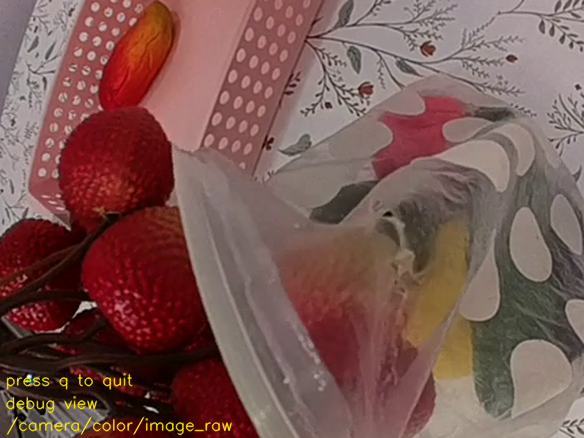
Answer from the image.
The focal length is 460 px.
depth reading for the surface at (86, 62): 39.3 centimetres
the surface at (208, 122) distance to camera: 28.3 centimetres
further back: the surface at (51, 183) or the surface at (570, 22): The surface at (51, 183)
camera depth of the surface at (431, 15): 29.3 centimetres
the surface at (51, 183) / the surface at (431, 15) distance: 36.9 centimetres
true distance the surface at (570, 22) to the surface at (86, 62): 40.6 centimetres
